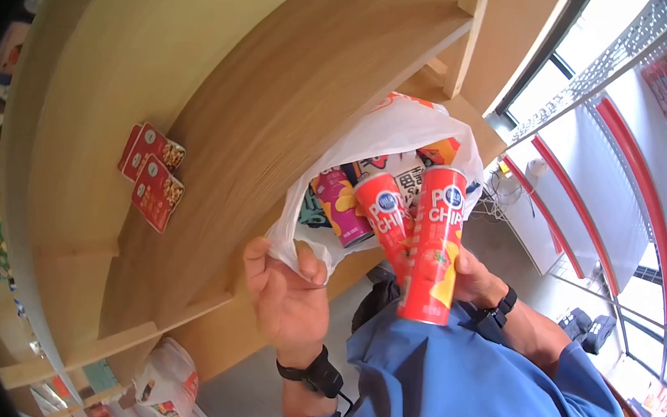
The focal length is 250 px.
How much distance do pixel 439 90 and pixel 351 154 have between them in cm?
42.6

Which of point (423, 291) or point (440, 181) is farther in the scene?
point (440, 181)

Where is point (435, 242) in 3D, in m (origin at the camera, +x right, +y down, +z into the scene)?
(0.123, 0.042, 0.284)

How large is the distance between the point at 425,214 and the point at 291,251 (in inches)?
6.88

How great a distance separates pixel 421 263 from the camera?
0.922 ft

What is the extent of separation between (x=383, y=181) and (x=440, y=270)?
0.524ft

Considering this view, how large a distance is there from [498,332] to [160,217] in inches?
25.67

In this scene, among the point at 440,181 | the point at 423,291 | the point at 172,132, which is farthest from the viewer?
the point at 172,132

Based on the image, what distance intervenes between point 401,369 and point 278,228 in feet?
0.910

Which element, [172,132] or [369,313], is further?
[369,313]

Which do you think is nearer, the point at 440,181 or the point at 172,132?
the point at 440,181

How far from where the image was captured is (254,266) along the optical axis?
25.9cm

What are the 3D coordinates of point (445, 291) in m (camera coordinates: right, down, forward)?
(0.133, 0.099, 0.265)

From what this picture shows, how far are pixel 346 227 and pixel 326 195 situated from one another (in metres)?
0.067

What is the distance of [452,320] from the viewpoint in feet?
1.155

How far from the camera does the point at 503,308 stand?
304mm

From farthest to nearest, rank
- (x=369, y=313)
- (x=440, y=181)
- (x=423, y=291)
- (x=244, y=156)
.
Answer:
(x=369, y=313) → (x=244, y=156) → (x=440, y=181) → (x=423, y=291)

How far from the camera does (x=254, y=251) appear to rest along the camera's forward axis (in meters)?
0.246

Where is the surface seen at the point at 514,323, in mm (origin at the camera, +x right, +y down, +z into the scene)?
(280, 180, 284)

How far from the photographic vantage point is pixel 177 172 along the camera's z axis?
16.67 inches

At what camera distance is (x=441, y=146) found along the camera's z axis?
42.8 cm

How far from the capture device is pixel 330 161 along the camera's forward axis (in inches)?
13.48

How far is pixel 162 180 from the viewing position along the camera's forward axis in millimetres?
406
